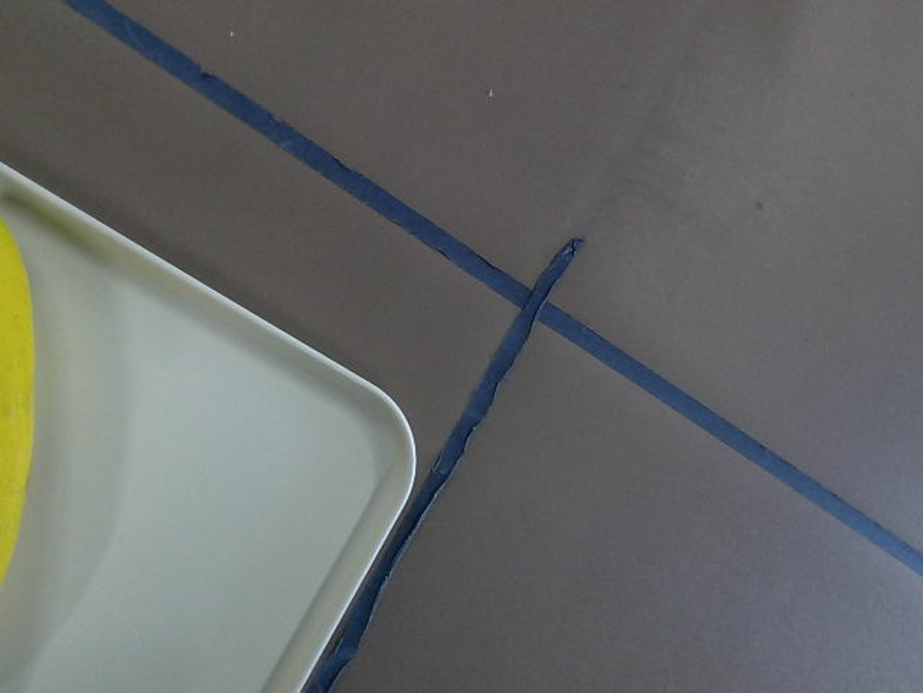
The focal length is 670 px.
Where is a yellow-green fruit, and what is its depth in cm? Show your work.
Position in the image: (18, 342)
Edges: (17, 249), (17, 539)
Span in the image = 539 - 249 = 290 px
Physical span ≈ 9.8 cm
Distance from the camera = focal length · physical span / span in the image = 670 · 9.8 / 290 = 22.6 cm
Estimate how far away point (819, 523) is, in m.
0.34
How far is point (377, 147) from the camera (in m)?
0.29
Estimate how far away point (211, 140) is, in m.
0.27
